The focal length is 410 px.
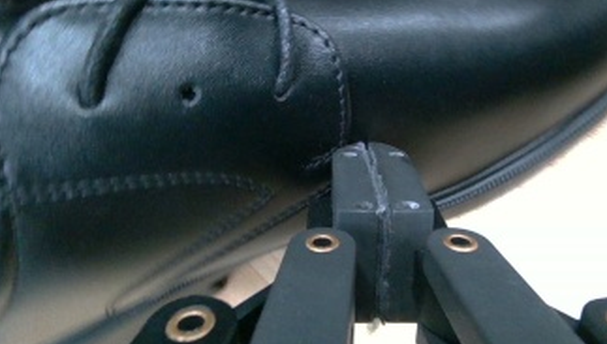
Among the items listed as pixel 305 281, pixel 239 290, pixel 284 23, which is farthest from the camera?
pixel 239 290

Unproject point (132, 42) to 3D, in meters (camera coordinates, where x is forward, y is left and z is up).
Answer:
(0.081, 0.033, 0.025)

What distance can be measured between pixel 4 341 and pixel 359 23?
0.112m

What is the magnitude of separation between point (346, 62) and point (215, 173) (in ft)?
0.128

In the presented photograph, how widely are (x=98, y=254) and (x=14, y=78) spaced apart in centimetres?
3.8

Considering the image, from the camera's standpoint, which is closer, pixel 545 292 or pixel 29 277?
pixel 29 277

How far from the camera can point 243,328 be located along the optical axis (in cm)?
6.3

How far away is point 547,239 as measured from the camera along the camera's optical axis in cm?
13.0

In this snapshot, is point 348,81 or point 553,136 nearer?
point 348,81

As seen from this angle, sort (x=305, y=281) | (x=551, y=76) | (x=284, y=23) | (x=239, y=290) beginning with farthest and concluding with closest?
(x=239, y=290), (x=551, y=76), (x=284, y=23), (x=305, y=281)

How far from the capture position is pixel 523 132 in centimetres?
12.2

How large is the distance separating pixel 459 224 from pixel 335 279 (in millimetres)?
83

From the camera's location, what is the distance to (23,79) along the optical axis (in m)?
0.077

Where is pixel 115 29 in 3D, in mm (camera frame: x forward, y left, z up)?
(79, 35, 27)

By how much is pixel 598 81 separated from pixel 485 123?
0.149 ft

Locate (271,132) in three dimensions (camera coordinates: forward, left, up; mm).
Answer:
(94, 7, 9)

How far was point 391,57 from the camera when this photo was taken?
95 mm

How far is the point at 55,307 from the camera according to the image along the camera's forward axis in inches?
3.85

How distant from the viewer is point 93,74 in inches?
3.09

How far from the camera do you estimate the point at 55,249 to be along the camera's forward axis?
87mm

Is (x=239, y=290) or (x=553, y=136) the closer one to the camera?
(x=553, y=136)

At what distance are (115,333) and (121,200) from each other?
0.174 ft

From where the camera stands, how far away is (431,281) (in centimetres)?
6.8
